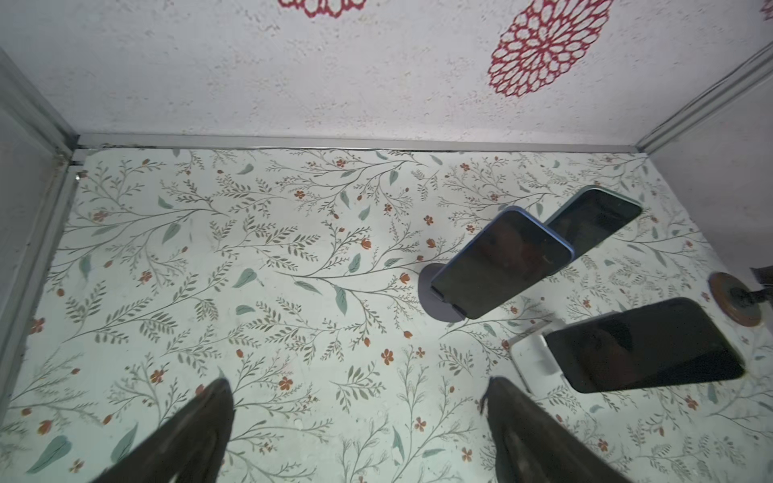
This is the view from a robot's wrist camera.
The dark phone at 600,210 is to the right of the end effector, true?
Yes.

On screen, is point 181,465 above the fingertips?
No.

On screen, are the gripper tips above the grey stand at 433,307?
No.

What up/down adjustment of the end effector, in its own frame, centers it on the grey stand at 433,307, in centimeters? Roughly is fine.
Down 17 centimeters.

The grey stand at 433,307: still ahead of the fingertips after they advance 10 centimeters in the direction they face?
Yes.

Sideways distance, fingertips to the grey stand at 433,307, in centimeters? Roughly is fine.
Right 10 centimeters.

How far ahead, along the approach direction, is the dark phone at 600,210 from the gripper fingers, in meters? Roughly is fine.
0.23 meters.

